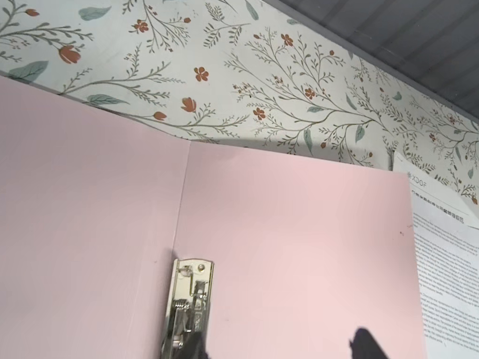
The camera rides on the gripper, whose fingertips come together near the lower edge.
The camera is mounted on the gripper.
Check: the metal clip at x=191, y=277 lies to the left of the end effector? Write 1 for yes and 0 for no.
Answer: 1
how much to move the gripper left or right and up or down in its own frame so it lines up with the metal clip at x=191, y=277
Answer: 2.7 in to the left / 4.1 in down
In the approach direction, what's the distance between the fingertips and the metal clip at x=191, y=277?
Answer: about 5.3 in
